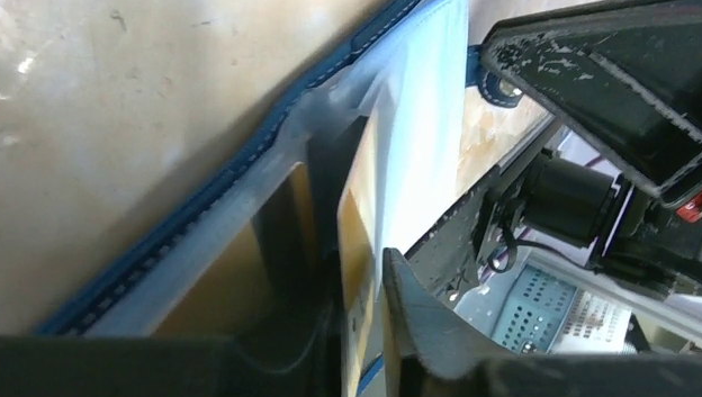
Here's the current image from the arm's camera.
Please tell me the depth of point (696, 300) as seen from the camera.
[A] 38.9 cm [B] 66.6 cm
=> [B] 66.6 cm
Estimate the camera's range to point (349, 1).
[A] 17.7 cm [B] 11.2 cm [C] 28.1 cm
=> [B] 11.2 cm
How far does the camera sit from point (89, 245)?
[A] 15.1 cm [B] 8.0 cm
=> [B] 8.0 cm
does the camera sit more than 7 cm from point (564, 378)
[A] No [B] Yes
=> [A] No
